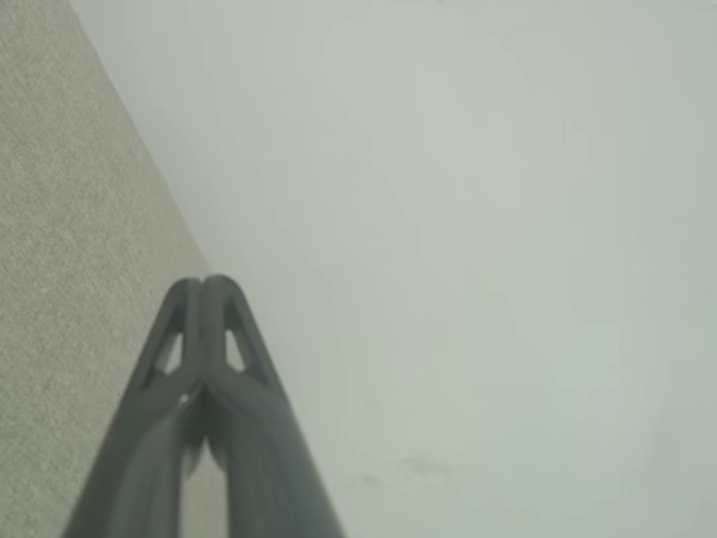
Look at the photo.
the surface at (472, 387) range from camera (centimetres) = 89.2
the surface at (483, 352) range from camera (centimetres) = 84.6
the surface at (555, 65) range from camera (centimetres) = 61.0
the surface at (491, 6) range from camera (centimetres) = 56.6
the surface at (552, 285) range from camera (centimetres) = 78.5
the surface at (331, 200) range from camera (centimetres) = 66.7
